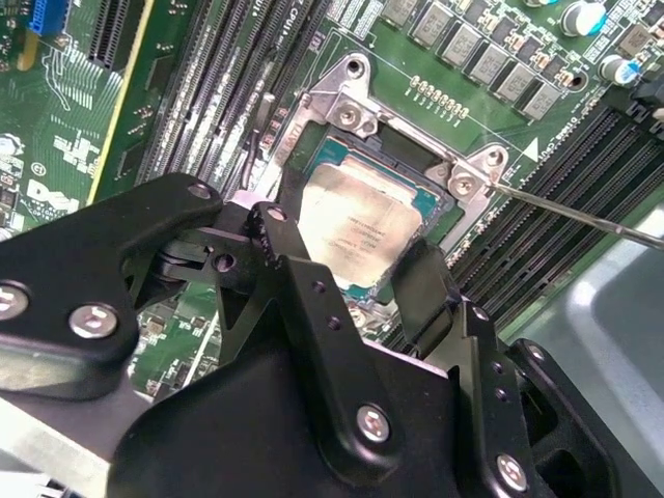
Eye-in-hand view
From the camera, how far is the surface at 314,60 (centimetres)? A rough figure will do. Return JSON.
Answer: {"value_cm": 13}
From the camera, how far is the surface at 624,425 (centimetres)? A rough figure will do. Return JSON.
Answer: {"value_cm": 13}
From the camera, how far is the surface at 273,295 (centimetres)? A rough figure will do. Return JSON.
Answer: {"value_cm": 9}
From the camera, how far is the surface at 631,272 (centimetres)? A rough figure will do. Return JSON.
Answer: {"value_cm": 15}
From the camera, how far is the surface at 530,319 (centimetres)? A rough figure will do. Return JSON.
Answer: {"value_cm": 18}
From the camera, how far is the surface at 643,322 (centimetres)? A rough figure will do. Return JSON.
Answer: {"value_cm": 14}
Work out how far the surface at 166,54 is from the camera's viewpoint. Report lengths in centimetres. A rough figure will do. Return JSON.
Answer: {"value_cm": 12}
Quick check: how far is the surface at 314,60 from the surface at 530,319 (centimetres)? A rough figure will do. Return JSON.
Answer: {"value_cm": 14}
